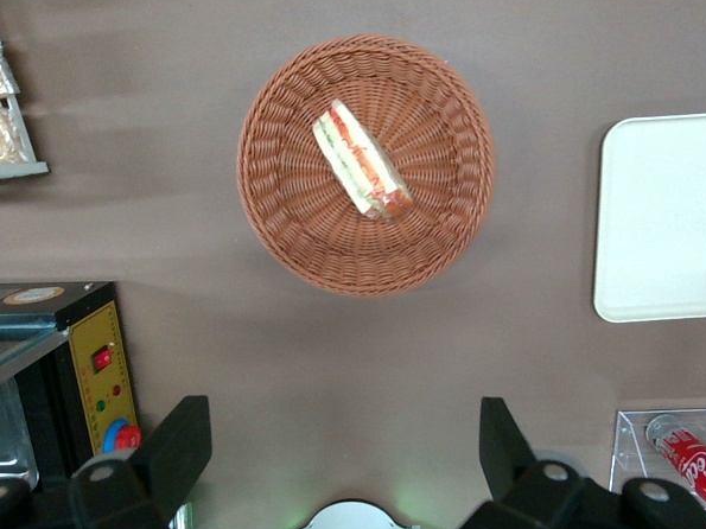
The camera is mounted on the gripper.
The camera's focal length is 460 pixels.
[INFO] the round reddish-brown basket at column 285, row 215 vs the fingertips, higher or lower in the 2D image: higher
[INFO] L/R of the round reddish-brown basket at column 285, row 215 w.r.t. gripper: left
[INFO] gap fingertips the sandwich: 34.4 centimetres
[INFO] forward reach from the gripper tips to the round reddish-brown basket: 42.1 centimetres
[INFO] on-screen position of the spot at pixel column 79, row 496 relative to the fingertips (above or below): below
